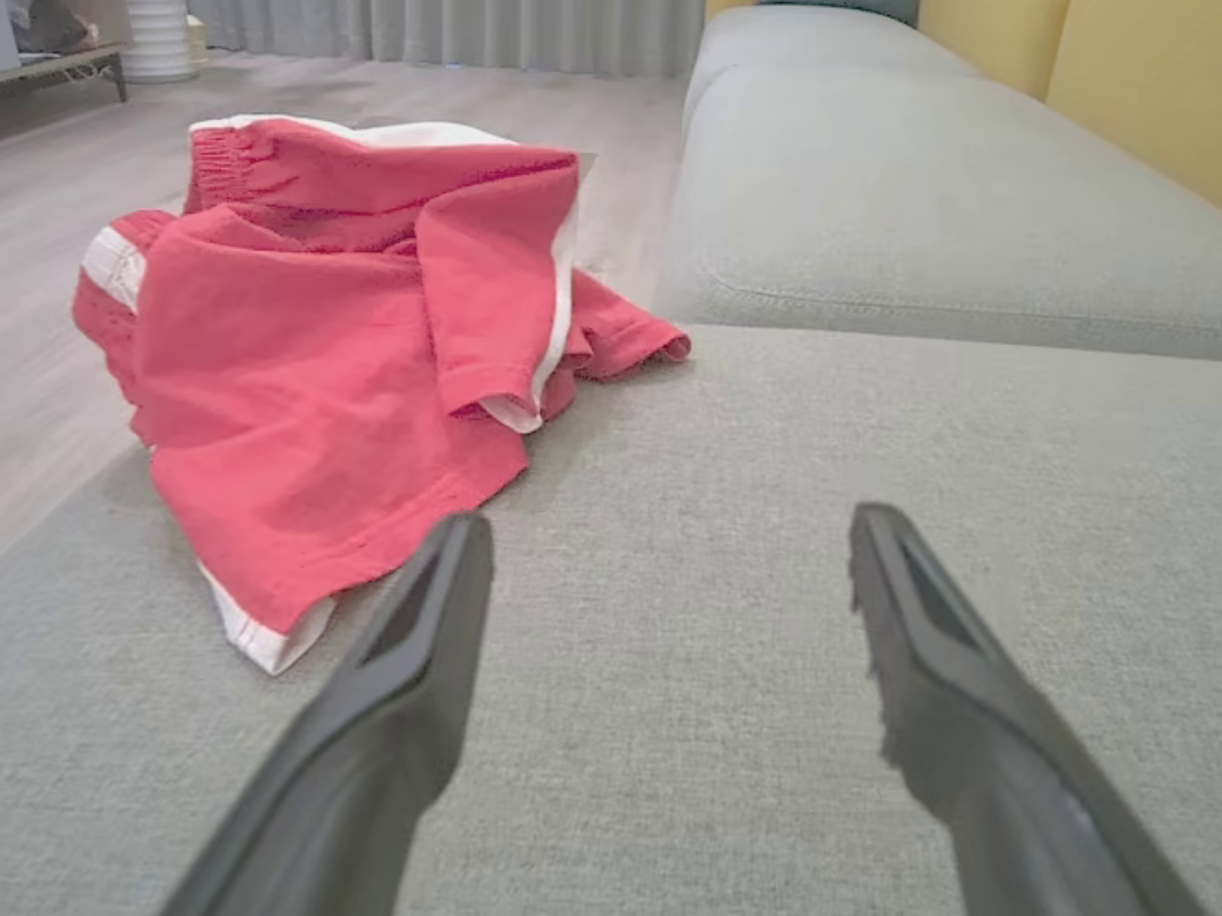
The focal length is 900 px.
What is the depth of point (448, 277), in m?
0.361
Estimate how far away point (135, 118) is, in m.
2.533
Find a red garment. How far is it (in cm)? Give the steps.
Location: (360, 323)
Edges: (153, 462), (555, 150)
Size in the image = √((555 - 153)² + (462 - 150)²) = 509 px
True size ≈ 20.0 cm
Depth = focal length × true size / size in the image = 900 × 20.0 / 509 = 35.4 cm
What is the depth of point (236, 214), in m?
0.357
